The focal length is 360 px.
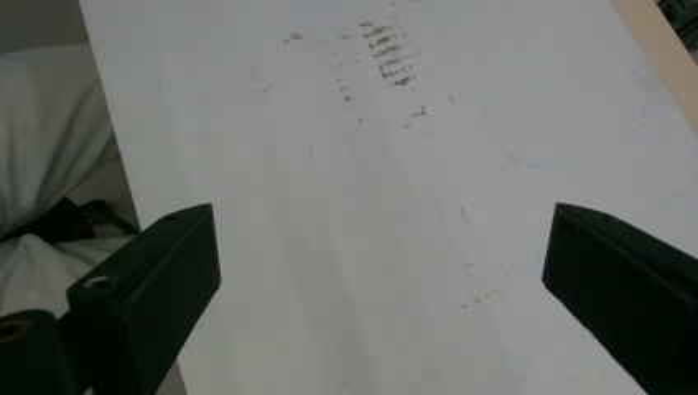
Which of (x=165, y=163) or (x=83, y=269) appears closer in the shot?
(x=165, y=163)

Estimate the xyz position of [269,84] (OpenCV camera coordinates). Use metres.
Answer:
(-0.067, -0.095, 0.303)

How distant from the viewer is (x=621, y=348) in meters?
0.072

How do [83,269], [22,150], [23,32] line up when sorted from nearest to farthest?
[83,269]
[22,150]
[23,32]

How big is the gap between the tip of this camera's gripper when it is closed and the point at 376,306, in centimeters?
17.5

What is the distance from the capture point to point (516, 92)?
1.104ft

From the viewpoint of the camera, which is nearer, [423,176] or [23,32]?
[423,176]

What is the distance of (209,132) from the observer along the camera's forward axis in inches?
11.25

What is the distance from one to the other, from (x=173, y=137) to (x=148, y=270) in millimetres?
244

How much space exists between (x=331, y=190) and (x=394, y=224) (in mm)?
57

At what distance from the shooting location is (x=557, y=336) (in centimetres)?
28.3

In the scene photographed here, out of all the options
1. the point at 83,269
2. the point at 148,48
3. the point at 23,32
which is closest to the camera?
the point at 148,48

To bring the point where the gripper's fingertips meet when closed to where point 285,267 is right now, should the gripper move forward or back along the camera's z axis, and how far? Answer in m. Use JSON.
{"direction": "forward", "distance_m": 0.155}

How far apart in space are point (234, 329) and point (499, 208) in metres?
0.231

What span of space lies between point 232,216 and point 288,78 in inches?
5.03

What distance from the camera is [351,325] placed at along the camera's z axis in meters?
0.263

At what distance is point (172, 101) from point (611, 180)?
39.2cm

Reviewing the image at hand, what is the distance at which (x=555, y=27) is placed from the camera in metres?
0.364

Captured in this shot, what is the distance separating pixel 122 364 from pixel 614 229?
0.100 metres

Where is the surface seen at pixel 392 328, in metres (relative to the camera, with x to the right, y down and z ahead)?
(0.033, 0.098, 0.267)

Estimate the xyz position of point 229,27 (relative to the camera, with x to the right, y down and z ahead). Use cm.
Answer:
(-10.4, -14.9, 31.2)

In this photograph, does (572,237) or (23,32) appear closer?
(572,237)

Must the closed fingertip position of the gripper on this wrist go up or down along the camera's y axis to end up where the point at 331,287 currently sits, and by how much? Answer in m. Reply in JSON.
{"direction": "down", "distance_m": 0.061}

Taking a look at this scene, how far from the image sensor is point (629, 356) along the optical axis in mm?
70

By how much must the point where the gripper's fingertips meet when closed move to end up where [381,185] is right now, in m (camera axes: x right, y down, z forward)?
(0.018, -0.016, 0.182)

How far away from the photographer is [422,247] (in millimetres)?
286

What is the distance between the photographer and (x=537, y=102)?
0.337m
